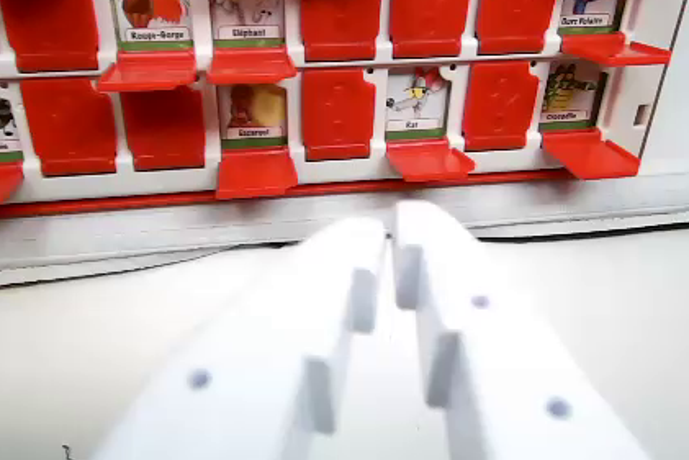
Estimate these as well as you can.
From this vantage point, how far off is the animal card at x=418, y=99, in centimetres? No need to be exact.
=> ~22 centimetres
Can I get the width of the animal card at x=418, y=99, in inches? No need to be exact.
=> ~1 inch
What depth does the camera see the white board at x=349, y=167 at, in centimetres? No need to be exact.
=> ~22 centimetres
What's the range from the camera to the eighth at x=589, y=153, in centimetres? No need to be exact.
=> ~22 centimetres
